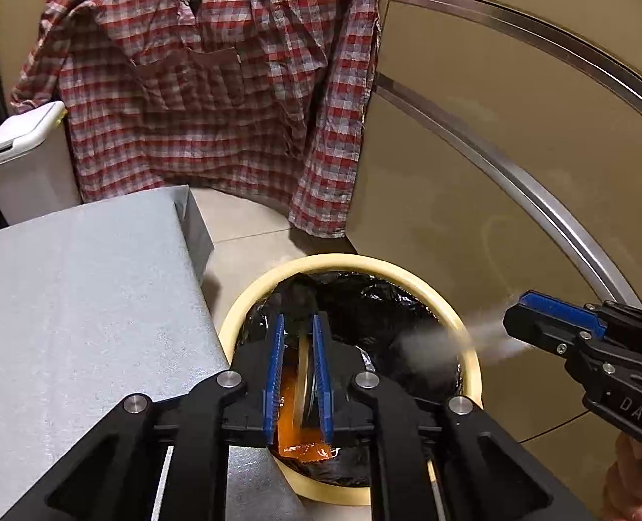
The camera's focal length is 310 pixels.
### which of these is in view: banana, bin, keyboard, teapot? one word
bin

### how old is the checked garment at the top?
can't tell from a photo

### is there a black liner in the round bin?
Yes, the round bin has a black liner in it.

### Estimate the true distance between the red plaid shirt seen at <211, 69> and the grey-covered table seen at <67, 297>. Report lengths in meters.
0.561

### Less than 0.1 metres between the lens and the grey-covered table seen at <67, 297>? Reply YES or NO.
NO

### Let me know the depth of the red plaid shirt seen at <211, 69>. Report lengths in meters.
0.543

